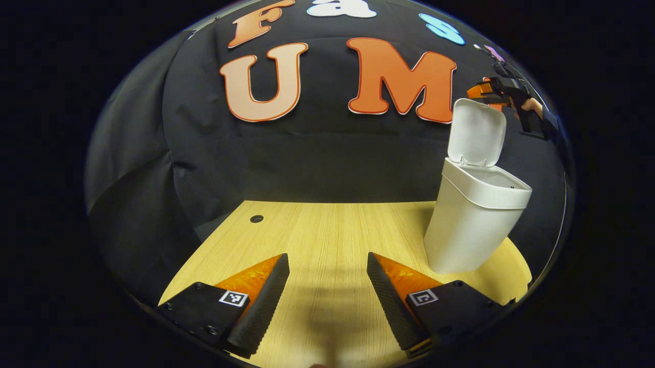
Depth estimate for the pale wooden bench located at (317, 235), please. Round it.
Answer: About 44 cm
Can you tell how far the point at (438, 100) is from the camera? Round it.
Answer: About 35 cm
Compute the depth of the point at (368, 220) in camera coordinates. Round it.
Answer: About 50 cm
